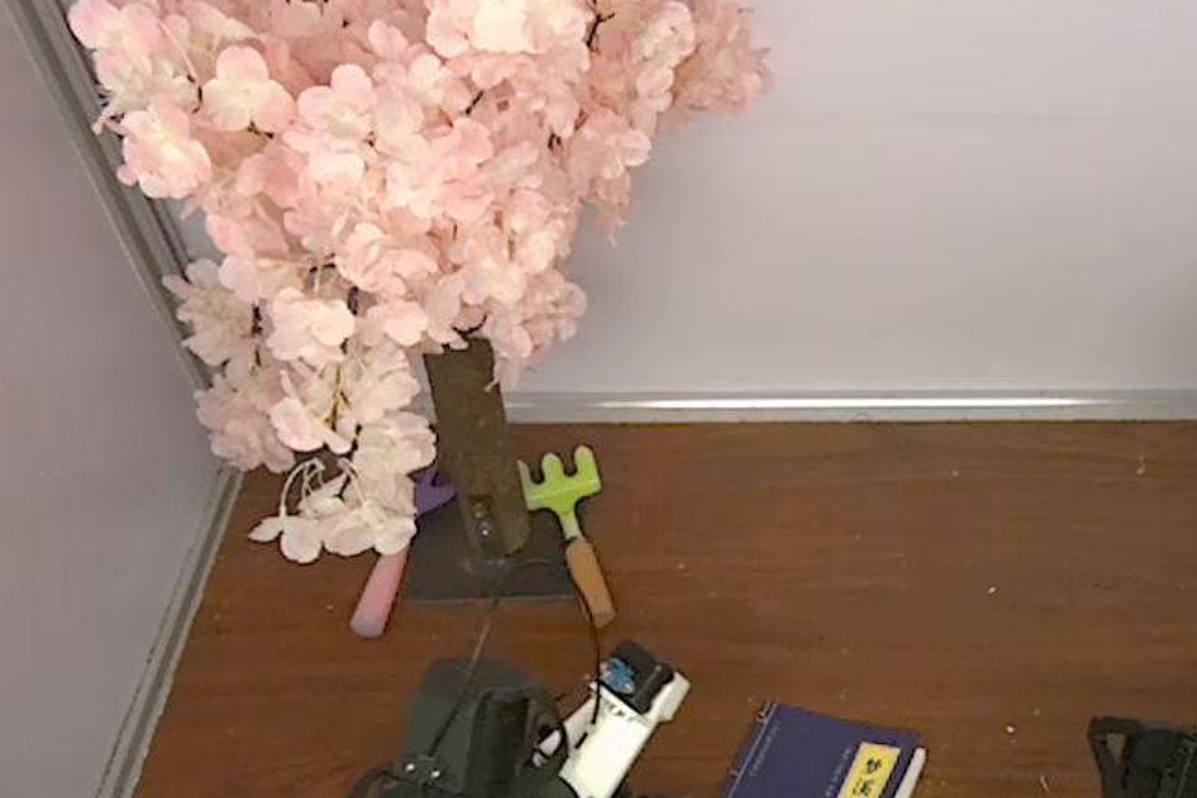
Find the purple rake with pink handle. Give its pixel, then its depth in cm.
(374, 608), 107.5 cm
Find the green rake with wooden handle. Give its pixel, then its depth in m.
(557, 487), 1.160 m
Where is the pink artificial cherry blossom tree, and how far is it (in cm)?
(420, 10), 63.1 cm
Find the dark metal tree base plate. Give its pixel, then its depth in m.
(459, 552), 1.131 m
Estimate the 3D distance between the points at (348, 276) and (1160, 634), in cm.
70.1
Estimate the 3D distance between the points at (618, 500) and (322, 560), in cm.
42.1
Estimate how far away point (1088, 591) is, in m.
1.111
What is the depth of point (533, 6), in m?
0.589
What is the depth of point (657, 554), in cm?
113.6
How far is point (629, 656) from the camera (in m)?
0.742
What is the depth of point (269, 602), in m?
1.113
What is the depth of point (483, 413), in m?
1.008
